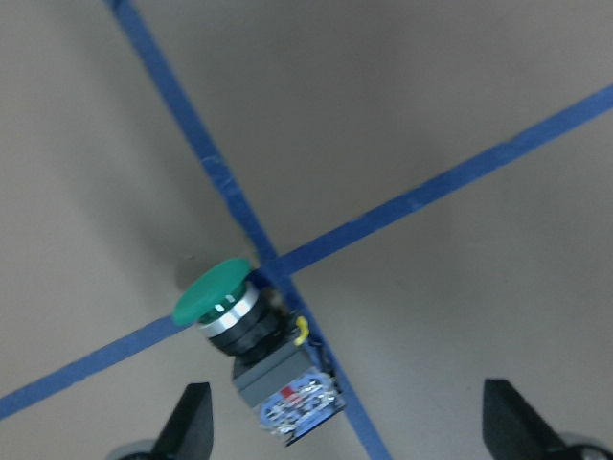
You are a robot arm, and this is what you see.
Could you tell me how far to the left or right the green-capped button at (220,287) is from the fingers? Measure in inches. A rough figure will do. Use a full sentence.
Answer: The lateral move that lines the hand up with the green-capped button at (220,287) is 2 inches to the left.
